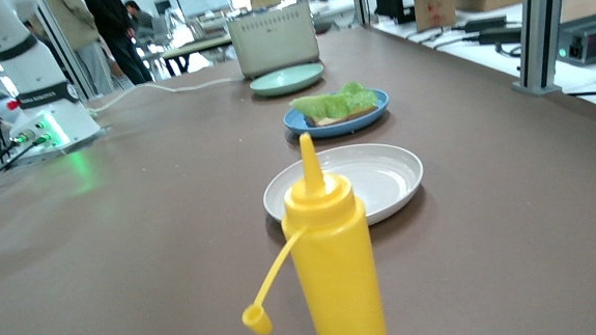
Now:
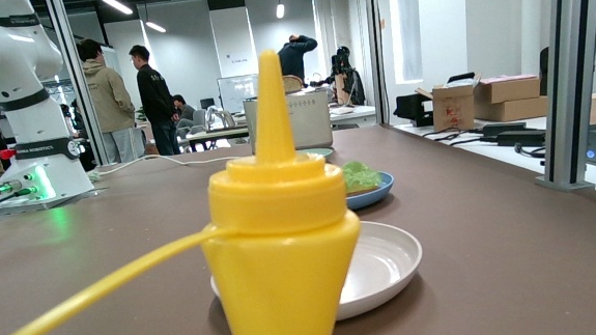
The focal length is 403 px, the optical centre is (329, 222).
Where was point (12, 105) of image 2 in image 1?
[6, 54]
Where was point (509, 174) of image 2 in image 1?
[489, 80]
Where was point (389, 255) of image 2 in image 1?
[396, 171]
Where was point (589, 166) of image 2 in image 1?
[560, 66]
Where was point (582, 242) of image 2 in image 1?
[545, 144]
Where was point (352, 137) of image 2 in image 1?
[336, 44]
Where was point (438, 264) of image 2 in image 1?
[435, 174]
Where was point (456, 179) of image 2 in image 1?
[443, 89]
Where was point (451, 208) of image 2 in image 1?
[440, 121]
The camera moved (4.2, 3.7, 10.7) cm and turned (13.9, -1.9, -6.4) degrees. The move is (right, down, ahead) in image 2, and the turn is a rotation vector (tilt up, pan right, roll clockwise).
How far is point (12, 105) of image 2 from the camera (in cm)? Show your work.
Match in image 1: (6, 54)
Lens distortion: small
Corrected for the turn = (6, 54) rotated by (-13.9, 1.9, 6.4) degrees = (63, 132)
Disparity in x = 63 − 12 = 51 px
Pixels from centre = 63 − 329 = -266 px
Depth = (focal length × move right − pixels from centre × move ahead) / disparity = (403 × 4.2 − (-266) × 10.7) / 51 = (1692.6 − (-2846.2)) / 51 = 4538.8 / 51 = 89.0 cm
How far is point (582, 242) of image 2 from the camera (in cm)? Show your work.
Match in image 1: (545, 144)
Lens distortion: small
Corrected for the turn = (545, 144) rotated by (-13.9, 1.9, 6.4) degrees = (562, 267)
Disparity in y = 267 − 242 = 25 px
Pixels from centre = 267 − 222 = 45 px
Depth = (focal length × move down − pixels from centre × move ahead) / disparity = (403 × 3.7 − 45 × 10.7) / 25 = (1491.1 − 481.5) / 25 = 1009.6 / 25 = 40.4 cm
